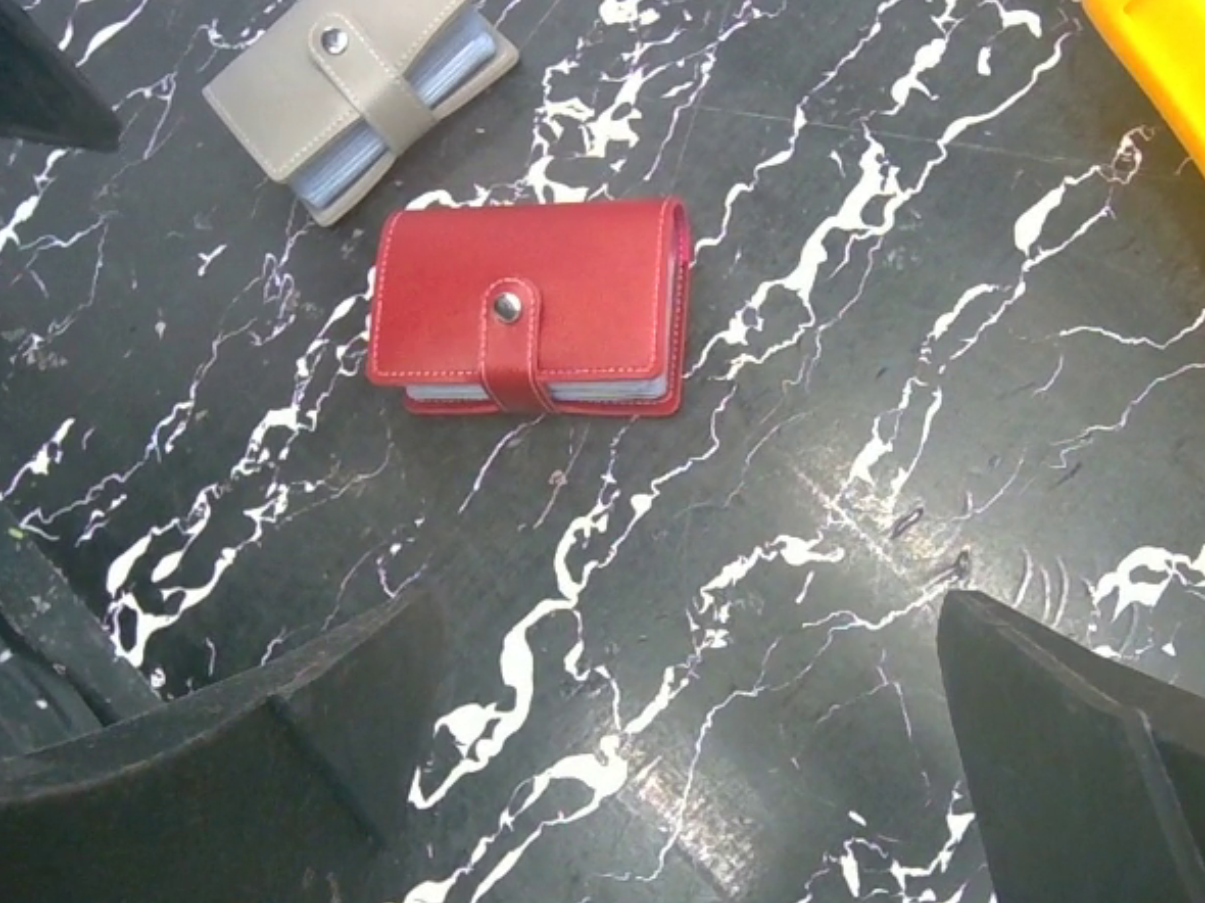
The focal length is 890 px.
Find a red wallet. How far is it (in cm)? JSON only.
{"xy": [527, 293], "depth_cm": 29.1}
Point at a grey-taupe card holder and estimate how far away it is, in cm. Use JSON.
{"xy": [358, 70], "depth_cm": 32.1}
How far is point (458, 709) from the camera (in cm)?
30.7
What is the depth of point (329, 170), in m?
0.33
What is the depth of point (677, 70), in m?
0.34
